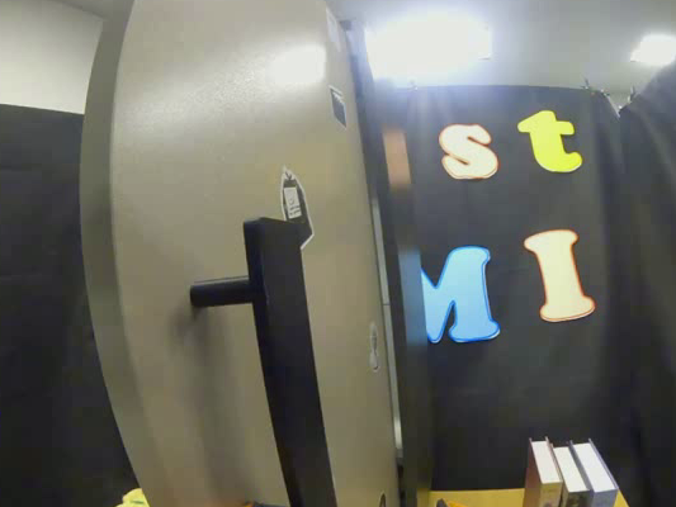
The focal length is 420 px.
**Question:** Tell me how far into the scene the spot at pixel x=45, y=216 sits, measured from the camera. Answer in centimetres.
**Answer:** 105.4 centimetres.

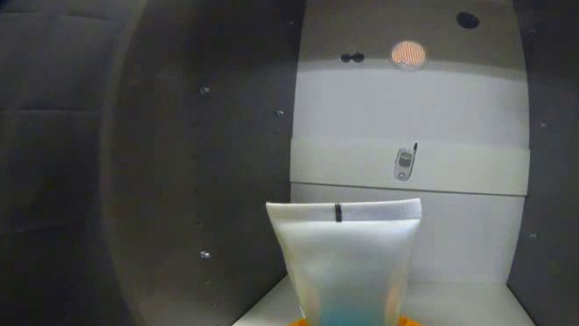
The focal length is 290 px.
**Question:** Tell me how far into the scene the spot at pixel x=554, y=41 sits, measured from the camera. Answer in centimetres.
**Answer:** 19.3 centimetres.

